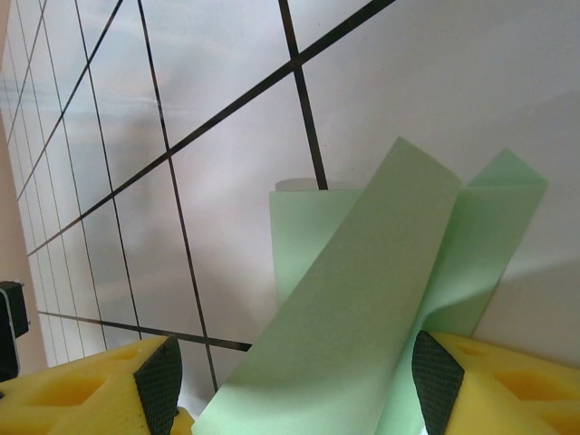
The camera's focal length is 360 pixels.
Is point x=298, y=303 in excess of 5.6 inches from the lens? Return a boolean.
false
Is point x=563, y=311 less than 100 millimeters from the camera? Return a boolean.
true
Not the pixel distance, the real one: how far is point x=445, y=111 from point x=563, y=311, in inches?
Roughly 2.0 inches in a straight line.
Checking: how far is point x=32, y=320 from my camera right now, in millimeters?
It's about 631 millimeters away.
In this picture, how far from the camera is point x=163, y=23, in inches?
Approximately 6.9 inches.
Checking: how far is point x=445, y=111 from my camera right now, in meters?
It's roughly 0.085 meters from the lens.
